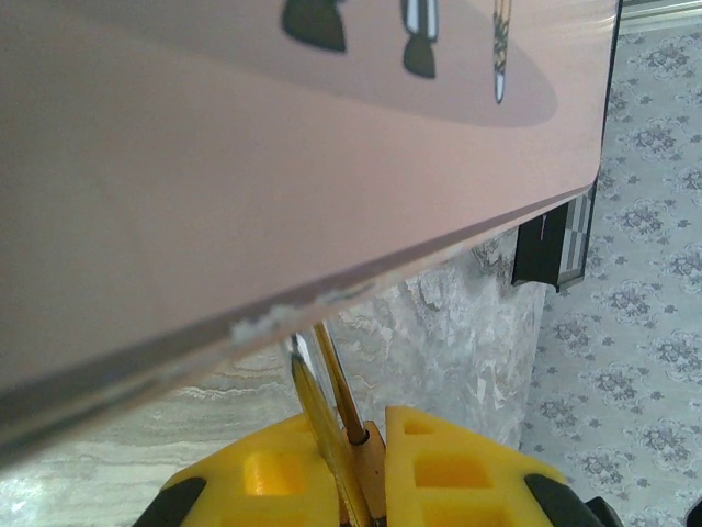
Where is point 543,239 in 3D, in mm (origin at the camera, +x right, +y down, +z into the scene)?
(179, -22, 393)

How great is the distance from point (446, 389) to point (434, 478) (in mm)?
261

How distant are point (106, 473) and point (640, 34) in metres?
1.753

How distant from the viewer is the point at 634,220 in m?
1.275

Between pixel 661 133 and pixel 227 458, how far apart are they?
5.218 ft

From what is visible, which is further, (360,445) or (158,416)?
(158,416)

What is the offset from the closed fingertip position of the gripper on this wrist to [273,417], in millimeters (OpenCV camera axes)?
(-30, 23, 69)

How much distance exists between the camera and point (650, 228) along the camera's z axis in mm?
1245

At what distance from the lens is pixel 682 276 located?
1.176 m

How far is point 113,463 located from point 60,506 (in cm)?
1.3

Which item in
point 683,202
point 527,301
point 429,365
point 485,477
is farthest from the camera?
point 683,202

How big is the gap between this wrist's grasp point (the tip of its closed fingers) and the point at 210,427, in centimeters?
6.6

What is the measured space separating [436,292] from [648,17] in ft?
5.191

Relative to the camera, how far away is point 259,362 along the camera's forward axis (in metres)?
0.151

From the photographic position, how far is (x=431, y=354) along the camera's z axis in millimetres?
282

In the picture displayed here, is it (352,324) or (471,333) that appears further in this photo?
(471,333)

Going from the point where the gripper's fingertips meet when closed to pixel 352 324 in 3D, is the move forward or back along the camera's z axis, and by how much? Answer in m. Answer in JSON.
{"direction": "forward", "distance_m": 0.106}

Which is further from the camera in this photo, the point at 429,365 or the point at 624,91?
the point at 624,91

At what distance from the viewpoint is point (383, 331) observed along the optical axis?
0.737ft

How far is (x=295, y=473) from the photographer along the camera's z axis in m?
0.070

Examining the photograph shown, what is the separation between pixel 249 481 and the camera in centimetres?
6.6

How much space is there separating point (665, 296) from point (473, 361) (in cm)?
114.0

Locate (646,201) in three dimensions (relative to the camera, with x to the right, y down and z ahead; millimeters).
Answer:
(885, -185, 1265)

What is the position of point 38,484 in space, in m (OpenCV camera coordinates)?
(-0.070, 0.050, 0.097)

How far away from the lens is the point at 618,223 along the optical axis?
1299 mm

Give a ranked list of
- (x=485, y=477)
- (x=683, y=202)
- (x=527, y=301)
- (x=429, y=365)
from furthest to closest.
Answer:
(x=683, y=202) → (x=527, y=301) → (x=429, y=365) → (x=485, y=477)

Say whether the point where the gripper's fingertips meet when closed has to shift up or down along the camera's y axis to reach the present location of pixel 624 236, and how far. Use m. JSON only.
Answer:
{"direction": "up", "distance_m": 0.116}
